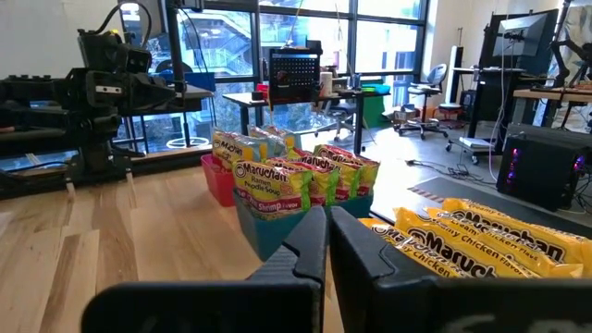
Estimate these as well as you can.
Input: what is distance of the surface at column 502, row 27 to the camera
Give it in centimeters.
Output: It's roughly 332.4 cm from the lens.
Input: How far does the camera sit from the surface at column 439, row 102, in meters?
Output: About 5.020 m.
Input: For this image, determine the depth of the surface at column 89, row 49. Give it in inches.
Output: Estimated at 21.0 in.
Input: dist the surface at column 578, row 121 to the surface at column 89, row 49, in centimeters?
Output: Somewhere around 399.5 cm.
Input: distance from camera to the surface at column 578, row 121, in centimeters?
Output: It's about 297.1 cm away.
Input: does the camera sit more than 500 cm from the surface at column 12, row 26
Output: No
